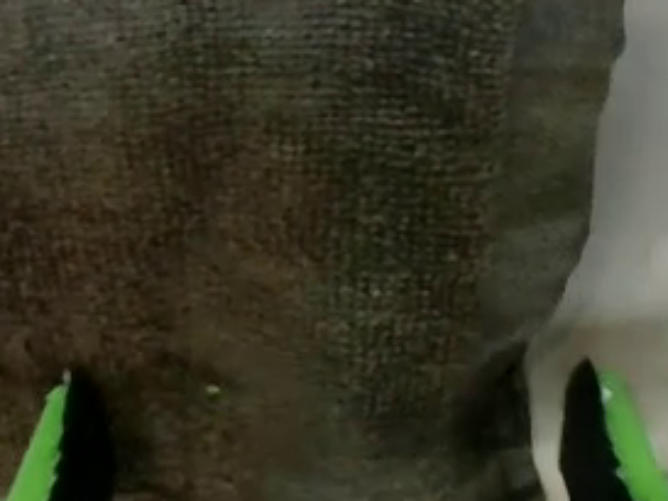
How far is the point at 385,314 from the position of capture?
0.422 feet

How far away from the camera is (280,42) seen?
0.381 feet

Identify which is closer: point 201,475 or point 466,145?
point 466,145

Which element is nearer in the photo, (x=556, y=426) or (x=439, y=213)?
(x=439, y=213)

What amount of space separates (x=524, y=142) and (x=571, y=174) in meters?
0.011

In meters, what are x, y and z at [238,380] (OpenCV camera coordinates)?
(-0.015, 0.021, 0.140)

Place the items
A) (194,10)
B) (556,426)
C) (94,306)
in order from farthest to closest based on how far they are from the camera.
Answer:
(556,426) > (94,306) > (194,10)

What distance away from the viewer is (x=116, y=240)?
5.22 inches

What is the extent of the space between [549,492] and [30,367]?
0.323 feet

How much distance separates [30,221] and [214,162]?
31 mm

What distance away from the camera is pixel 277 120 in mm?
120

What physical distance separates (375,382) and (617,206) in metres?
0.048

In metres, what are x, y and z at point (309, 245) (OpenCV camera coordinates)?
(-0.003, -0.001, 0.126)

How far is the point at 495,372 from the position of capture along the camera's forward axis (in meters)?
0.143

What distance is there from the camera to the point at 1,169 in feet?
0.416

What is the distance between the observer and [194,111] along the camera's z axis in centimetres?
12.2

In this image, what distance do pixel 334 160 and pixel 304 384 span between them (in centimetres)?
3.6

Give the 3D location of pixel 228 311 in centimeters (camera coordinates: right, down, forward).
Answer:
(-1.6, 0.9, 13.5)

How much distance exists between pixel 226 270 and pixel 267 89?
2.9 cm

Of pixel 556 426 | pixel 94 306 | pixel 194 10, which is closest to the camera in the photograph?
pixel 194 10

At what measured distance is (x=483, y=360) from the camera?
13.8 centimetres

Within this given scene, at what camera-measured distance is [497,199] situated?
0.409 ft

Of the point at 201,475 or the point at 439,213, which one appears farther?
the point at 201,475
